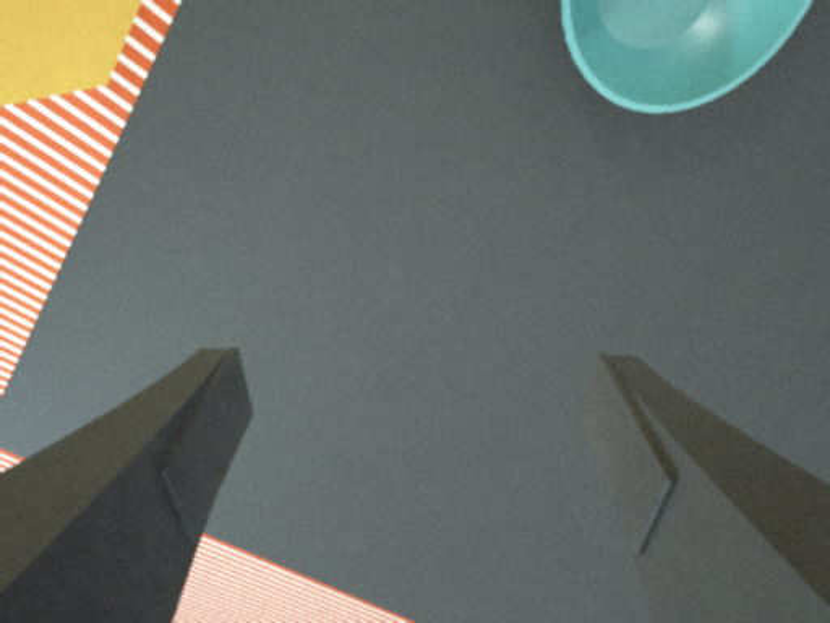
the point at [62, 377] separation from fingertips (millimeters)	398
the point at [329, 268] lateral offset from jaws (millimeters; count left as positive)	+61
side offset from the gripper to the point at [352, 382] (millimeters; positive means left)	+53
